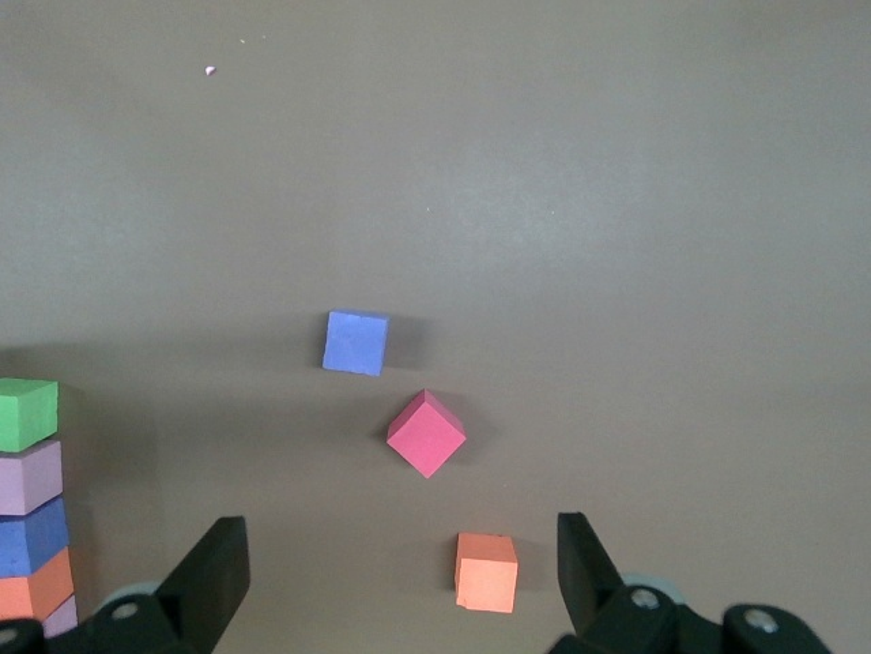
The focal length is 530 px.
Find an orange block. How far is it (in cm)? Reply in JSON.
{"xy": [485, 575], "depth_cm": 56.7}
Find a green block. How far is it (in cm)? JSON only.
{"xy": [29, 401], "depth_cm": 54.7}
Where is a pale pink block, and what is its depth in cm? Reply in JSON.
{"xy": [61, 620], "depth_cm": 59.8}
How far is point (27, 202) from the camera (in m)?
0.56
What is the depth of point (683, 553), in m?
0.63
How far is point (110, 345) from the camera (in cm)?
58.4
